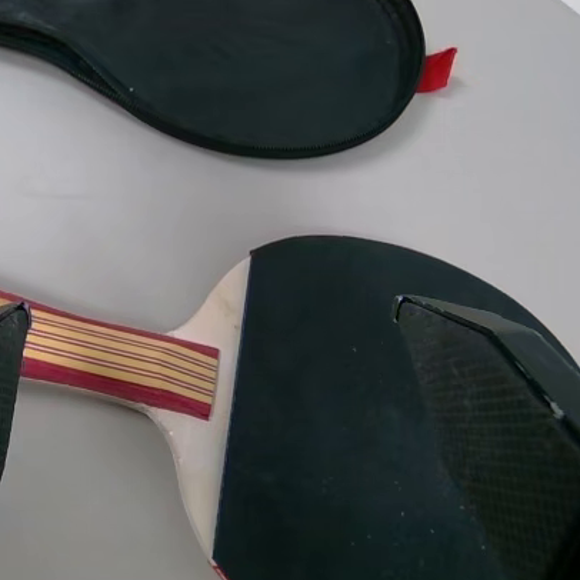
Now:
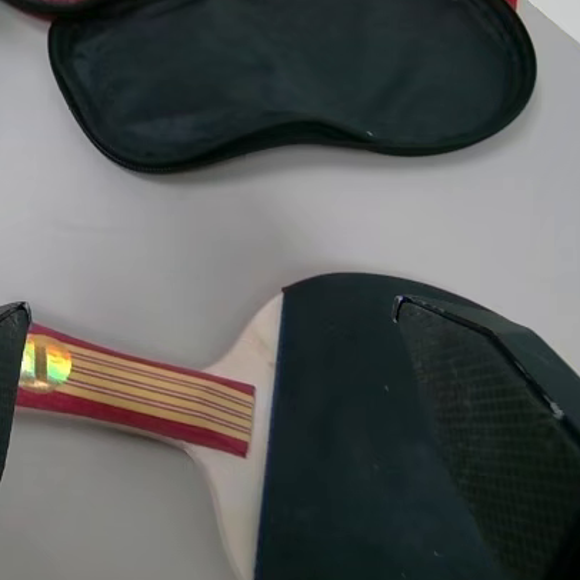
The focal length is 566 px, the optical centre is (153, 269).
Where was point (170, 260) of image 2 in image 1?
[135, 224]
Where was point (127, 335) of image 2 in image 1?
[90, 295]
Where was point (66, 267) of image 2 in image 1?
[30, 231]
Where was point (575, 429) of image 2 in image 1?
on the gripper
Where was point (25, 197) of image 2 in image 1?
out of view
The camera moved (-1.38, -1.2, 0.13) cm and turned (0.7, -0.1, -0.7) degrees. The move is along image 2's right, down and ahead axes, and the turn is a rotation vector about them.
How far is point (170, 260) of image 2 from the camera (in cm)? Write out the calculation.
Same point in image 1: (135, 224)
Lens distortion: small
Without the rotation = (135, 224) rotated by (-0.7, 0.1, 0.7) degrees = (137, 231)
Shift in x = 137 - 170 = -33 px
Pixels from centre = 137 - 153 = -16 px
Depth = (focal length * move right - pixels from centre * move ahead) / shift = (566 * (-1.38) - (-16) * 0.13) / (-33) = (-781.08 - (-2.08)) / (-33) = -779 / (-33) = 23.6 cm
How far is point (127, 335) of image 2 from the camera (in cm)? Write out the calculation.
Same point in image 1: (90, 295)
Lens distortion: small
Without the rotation = (90, 295) rotated by (-0.7, 0.1, 0.7) degrees = (91, 301)
Shift in x = 91 - 127 = -36 px
Pixels from centre = 91 - 153 = -62 px
Depth = (focal length * move right - pixels from centre * move ahead) / shift = (566 * (-1.38) - (-62) * 0.13) / (-36) = (-781.08 - (-8.06)) / (-36) = -773.02 / (-36) = 21.5 cm
